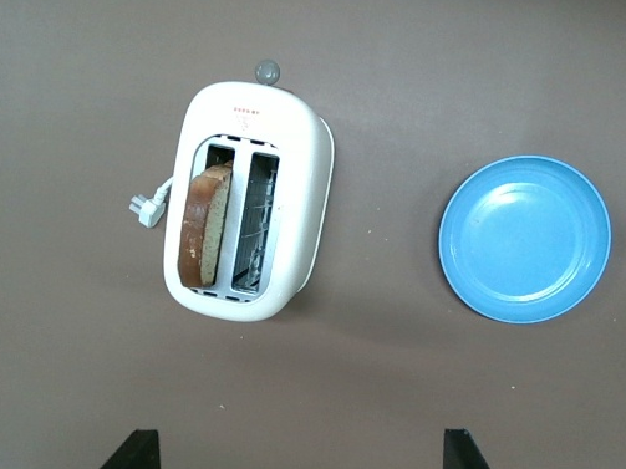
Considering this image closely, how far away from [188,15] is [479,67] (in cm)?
35.3

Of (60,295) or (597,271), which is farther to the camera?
(60,295)

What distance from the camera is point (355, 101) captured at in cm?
58.4

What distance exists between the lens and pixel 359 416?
0.62 metres

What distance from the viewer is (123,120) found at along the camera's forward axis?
0.62 m

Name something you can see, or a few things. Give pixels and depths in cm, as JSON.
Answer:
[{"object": "toaster", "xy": [248, 203], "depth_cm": 45.6}]

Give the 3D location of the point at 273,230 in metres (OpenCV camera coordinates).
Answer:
(-0.036, -0.003, 0.445)

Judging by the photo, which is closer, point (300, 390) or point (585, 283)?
point (585, 283)

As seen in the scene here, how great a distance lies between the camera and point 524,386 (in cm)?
58.9

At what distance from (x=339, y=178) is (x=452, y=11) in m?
0.23

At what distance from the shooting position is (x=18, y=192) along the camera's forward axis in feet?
2.12

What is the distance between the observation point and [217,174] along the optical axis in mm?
421

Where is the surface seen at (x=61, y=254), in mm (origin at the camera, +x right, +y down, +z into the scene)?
(-330, 27, 646)

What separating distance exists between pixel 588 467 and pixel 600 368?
5.24 inches

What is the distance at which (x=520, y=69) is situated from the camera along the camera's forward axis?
1.833 ft

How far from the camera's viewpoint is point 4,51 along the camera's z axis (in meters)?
0.63

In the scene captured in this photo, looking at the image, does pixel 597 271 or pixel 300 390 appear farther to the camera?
pixel 300 390

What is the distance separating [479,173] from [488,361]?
23.6 cm
